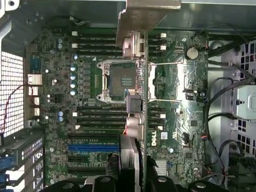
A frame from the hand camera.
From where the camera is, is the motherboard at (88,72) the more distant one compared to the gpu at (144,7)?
Yep

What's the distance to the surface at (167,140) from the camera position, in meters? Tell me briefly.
From the viewpoint of this photo, the surface at (167,140) is 0.389 meters away.

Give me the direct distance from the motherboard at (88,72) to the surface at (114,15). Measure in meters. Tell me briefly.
Straight-line distance, the motherboard at (88,72) to the surface at (114,15): 0.112 meters.

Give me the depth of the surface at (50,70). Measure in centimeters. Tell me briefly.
From where the picture was taken, the surface at (50,70) is about 37.2 centimeters away.

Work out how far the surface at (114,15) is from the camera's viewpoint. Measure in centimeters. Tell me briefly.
The surface at (114,15) has a depth from the camera of 30.1 centimeters.

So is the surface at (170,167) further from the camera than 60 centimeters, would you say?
Nope

